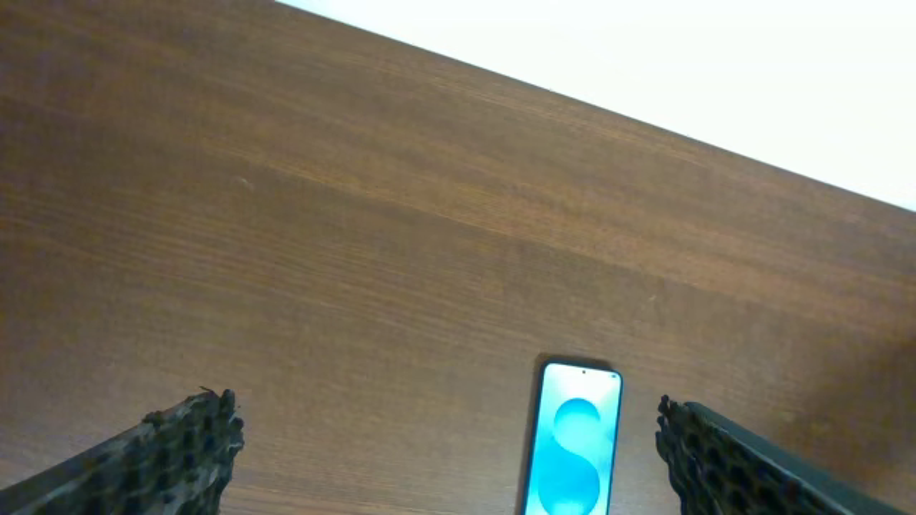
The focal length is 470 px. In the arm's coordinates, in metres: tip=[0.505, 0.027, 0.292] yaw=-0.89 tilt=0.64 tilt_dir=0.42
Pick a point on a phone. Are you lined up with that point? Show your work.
Phone: pixel (580, 388)
Where the gripper would land if it went straight down: (387, 353)
Gap right in the picture ≈ 0.169 m
Gap up in the picture ≈ -0.029 m
Picture right, in the arm's axes = (cos(yaw), sin(yaw)) = (cos(-0.89), sin(-0.89)) = (0.629, -0.777)
Picture up, in the arm's axes = (-sin(yaw), cos(yaw)) = (0.777, 0.629)
Move = gap right · picture right + gap up · picture up = 0.169 · (0.629, -0.777) + (-0.029) · (0.777, 0.629) = (0.084, -0.150) m
New position = tip + move = (0.505, 0.027) + (0.084, -0.150) = (0.589, -0.123) m
Length of the move = √(0.084² + (-0.150)²) = 0.172 m
Lined up (within 0.02 m)? 0.172 ≥ 0.02, so no
